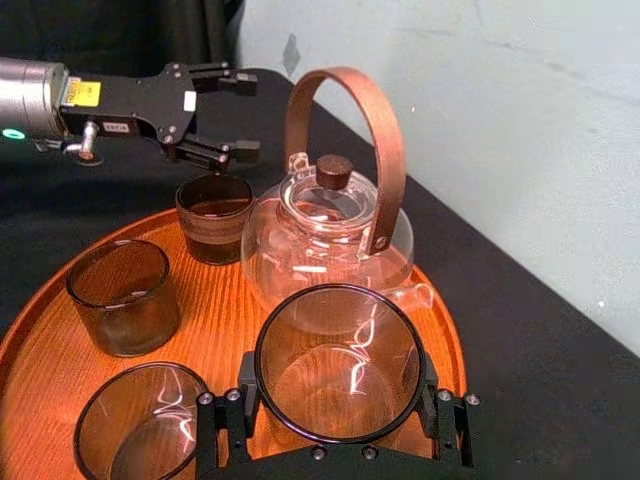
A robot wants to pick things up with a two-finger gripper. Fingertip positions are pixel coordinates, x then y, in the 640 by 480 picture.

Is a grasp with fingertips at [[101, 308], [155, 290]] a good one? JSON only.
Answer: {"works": false, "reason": "too_narrow"}

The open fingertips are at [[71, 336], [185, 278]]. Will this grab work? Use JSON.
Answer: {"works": true}

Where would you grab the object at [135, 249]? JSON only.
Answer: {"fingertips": [[62, 321], [188, 279]]}

